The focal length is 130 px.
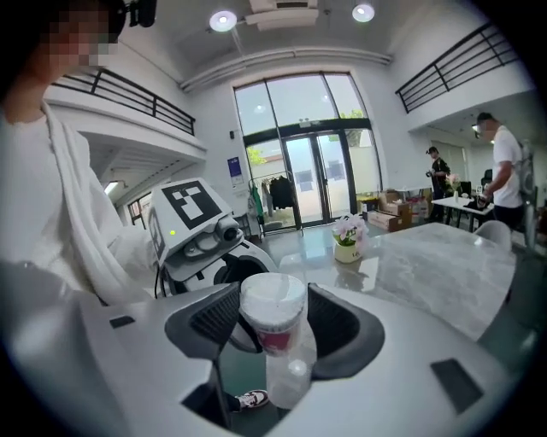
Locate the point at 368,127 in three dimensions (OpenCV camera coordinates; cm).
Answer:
(255.7, -251.8, 250.8)

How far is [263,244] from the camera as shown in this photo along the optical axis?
2.900 metres

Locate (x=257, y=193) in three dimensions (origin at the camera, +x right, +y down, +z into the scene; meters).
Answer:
(-0.345, -0.658, 2.917)

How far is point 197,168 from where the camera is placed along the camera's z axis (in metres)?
3.032

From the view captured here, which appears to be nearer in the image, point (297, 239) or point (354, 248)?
point (354, 248)

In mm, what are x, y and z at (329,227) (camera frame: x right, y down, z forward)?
(1412, 139, 3061)

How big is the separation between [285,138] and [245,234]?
260.0 cm

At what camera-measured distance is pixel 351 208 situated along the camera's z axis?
3.113 meters

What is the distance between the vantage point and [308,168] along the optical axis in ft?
10.017

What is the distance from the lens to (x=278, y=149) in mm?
2978

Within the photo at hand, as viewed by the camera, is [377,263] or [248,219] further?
[248,219]

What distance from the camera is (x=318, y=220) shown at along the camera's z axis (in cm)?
332.8

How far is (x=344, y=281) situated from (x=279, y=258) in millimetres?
1814

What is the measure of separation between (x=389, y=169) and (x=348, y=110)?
1908mm

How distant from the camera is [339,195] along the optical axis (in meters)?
3.109

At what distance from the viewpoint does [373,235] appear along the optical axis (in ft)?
6.971

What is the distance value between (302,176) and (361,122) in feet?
7.417

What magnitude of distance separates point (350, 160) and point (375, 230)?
1854 millimetres

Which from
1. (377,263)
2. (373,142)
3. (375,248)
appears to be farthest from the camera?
(373,142)

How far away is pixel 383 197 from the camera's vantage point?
2496 mm

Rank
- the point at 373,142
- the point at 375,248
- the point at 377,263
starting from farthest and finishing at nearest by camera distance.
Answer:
the point at 373,142 → the point at 375,248 → the point at 377,263

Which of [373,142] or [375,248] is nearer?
[375,248]

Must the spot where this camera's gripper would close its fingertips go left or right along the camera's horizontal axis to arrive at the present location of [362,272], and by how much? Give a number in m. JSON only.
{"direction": "right", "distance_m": 0.350}

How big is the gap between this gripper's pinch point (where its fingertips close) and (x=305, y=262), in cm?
53.2

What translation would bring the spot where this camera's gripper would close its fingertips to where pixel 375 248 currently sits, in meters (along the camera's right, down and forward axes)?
(0.517, 0.080, 0.428)

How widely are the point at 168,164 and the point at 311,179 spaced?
3.702 m

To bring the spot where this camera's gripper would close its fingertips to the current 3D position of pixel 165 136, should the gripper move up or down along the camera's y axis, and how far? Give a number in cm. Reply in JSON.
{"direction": "up", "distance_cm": 162.3}
